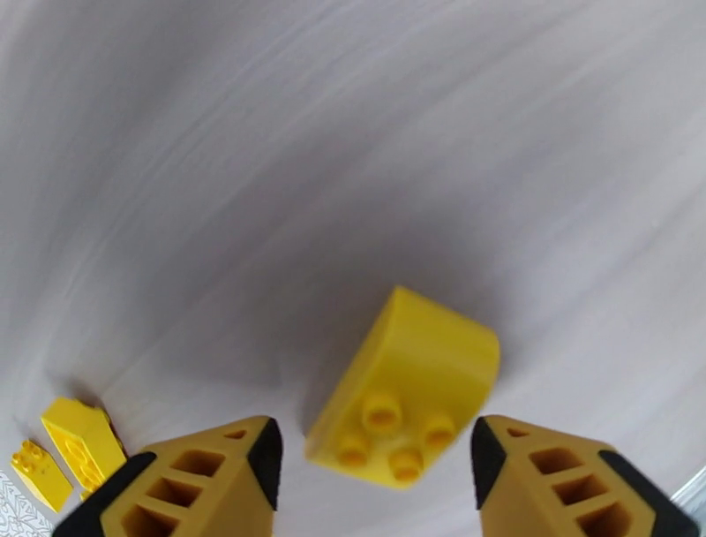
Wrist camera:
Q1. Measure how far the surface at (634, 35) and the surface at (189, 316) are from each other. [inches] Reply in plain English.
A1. Around 6.2 inches.

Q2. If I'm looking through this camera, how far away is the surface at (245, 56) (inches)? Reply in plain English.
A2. Maybe 3.0 inches.

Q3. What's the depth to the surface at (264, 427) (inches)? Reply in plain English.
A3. I'd estimate 3.1 inches.

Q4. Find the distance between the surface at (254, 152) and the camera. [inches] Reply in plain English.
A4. Its depth is about 3.3 inches.

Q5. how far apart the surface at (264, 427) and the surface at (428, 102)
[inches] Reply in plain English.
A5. About 3.4 inches apart.

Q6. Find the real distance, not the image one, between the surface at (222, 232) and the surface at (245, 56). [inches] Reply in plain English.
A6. 1.8 inches

